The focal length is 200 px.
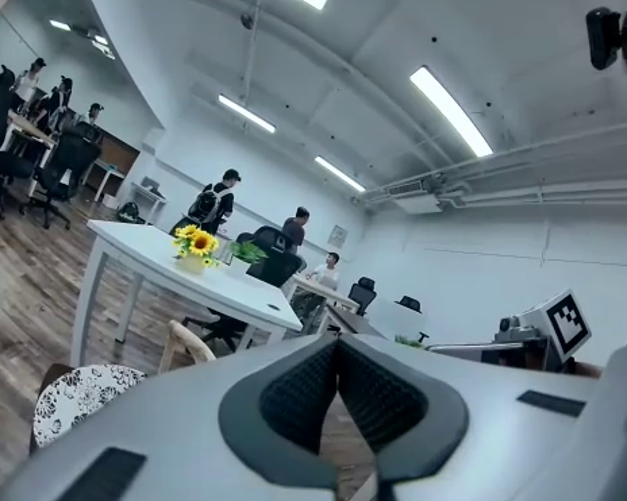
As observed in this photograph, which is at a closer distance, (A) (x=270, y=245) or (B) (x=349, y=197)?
(A) (x=270, y=245)

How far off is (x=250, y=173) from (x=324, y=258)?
2814mm

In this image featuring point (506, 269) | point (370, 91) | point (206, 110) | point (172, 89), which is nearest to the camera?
point (506, 269)

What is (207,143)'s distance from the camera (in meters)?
4.264

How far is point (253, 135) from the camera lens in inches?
177.44

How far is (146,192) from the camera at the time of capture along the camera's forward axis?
11.885 ft

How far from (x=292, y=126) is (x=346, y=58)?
5.759ft

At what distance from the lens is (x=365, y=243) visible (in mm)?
5248

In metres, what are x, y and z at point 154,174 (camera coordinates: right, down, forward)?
(-3.785, -1.685, 4.031)

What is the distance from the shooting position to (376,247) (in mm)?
4766

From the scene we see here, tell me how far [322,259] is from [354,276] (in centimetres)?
92.4

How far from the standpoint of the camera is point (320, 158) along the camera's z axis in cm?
363.6

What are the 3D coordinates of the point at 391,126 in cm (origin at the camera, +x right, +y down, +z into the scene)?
(112.1, -182.8, 253.6)

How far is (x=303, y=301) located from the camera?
3.494 m

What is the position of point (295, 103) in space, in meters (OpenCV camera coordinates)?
(-0.396, -2.738, 3.262)

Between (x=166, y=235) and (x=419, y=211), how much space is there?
155.10 inches

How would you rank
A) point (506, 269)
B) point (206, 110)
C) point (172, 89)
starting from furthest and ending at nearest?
1. point (206, 110)
2. point (172, 89)
3. point (506, 269)

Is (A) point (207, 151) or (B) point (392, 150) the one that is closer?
(B) point (392, 150)

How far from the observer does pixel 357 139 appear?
136.53 inches

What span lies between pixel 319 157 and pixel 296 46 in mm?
1938

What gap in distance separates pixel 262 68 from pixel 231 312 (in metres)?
3.917

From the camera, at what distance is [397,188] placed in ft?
11.892

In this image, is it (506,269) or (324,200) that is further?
(324,200)
